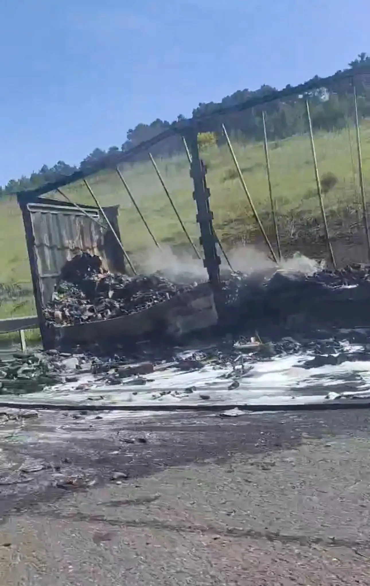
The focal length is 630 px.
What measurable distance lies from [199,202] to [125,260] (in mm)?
6114

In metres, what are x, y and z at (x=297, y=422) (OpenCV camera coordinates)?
(1.22, 1.40, 6.88)

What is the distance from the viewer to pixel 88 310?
16094mm

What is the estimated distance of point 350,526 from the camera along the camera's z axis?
3846 millimetres

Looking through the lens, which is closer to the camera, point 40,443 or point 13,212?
point 40,443

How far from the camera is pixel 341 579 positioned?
125 inches

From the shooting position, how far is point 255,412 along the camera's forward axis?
763 centimetres

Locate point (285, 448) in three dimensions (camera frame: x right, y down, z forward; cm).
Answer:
(93, 143, 580)

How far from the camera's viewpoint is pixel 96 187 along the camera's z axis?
3444cm

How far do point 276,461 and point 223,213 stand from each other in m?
35.0

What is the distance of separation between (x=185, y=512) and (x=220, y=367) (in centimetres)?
710

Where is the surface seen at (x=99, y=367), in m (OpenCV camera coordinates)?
(-1.69, 1.47, 12.41)

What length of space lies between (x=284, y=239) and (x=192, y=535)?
2844 cm

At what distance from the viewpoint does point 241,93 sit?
52438 millimetres

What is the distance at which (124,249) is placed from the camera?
20.0 meters

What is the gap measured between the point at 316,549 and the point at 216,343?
34.4ft

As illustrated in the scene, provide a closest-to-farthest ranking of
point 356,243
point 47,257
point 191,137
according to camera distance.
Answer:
point 191,137 < point 47,257 < point 356,243

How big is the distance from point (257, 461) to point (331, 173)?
36.1 metres

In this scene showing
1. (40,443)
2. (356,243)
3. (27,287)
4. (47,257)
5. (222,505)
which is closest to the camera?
(222,505)

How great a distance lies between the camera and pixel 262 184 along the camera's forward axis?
42875 millimetres

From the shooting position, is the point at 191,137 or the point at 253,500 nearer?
the point at 253,500

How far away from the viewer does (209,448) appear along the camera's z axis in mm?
6070

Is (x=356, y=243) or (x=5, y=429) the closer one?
(x=5, y=429)
